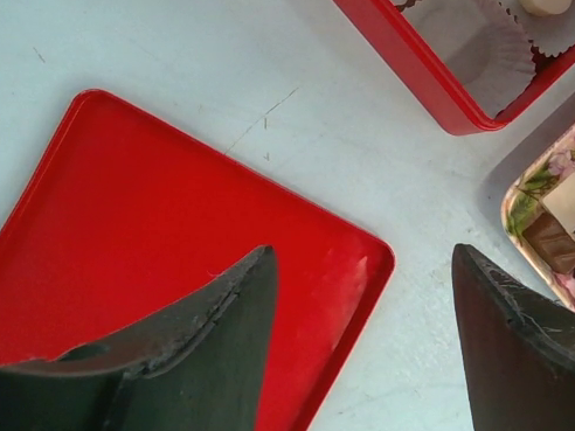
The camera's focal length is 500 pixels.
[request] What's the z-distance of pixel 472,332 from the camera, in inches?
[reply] roughly 4.5 inches
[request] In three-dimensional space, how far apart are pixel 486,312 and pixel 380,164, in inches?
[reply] roughly 8.0 inches
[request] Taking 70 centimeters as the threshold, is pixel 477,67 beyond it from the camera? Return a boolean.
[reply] false
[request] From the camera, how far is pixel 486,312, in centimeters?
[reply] roughly 9.9 centimeters
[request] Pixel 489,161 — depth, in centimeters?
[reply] roughly 29.3 centimeters
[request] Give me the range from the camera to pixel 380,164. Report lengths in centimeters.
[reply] roughly 29.6 centimeters
